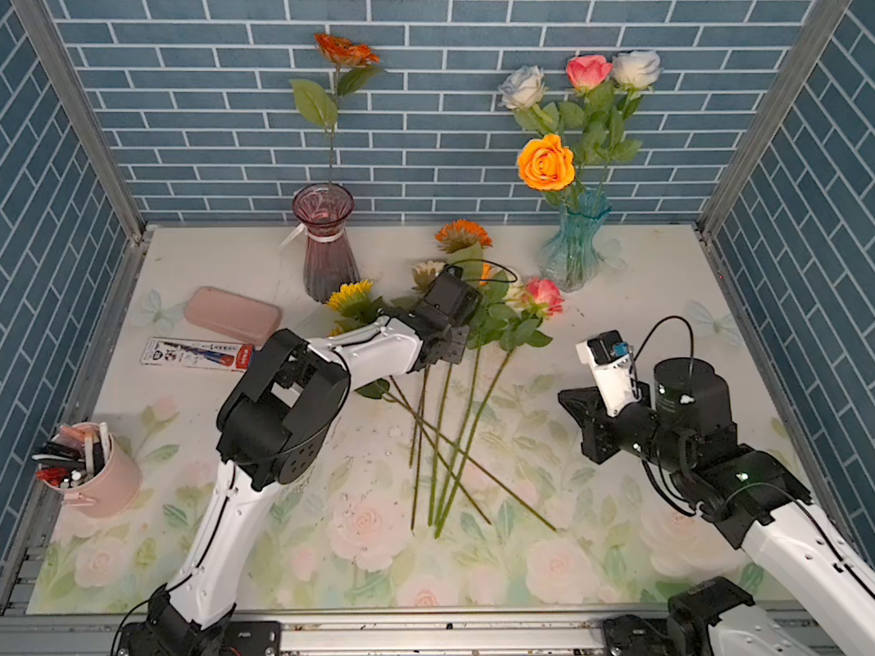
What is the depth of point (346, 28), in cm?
94.7
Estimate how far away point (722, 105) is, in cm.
106.0
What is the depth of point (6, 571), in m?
0.86
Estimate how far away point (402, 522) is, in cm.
86.2
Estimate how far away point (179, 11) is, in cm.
92.8
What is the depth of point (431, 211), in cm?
125.1
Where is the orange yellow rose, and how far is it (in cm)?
(544, 163), 82.7 cm
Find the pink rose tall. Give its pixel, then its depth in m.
(596, 120), 0.970 m
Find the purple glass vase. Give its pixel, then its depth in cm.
(325, 207), 101.1 cm
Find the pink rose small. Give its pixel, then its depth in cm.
(543, 298), 106.6 cm
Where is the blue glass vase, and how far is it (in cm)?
(571, 257), 108.3 cm
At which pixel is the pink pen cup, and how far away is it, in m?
(99, 472), 0.789 m
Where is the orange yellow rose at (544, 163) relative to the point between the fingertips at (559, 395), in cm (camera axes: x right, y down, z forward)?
-1.2, -31.3, 3.1
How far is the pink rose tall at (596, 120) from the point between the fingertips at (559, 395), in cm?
45.7
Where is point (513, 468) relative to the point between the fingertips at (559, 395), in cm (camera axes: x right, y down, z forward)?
-3.8, 13.4, 11.9
